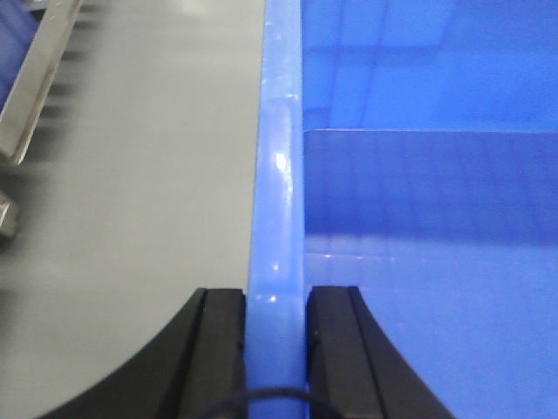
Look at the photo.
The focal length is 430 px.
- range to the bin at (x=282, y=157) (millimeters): 109
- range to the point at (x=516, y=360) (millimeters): 258
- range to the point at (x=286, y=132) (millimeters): 113
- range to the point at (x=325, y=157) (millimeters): 333
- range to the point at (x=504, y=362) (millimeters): 257
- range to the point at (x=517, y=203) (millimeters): 326
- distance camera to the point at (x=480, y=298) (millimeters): 276
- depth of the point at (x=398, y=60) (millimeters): 282
